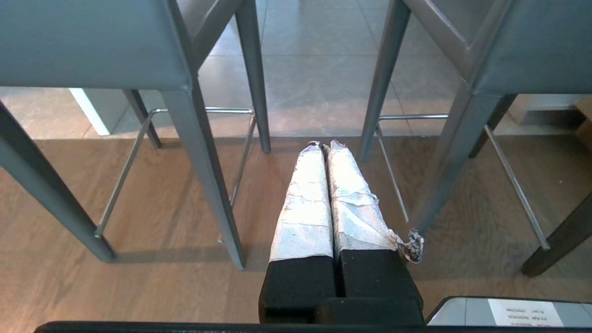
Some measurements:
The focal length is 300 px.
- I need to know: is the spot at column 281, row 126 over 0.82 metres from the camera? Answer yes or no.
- Yes
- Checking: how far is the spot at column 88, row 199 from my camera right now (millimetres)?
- 884 millimetres or so.
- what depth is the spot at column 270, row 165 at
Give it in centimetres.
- About 97.9 centimetres from the camera.
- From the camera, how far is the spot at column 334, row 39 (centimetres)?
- 154.0 centimetres or so.
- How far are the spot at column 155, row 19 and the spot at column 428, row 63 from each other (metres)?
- Close to 1.370 metres.
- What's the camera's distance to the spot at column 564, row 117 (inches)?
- Somewhere near 42.4 inches.
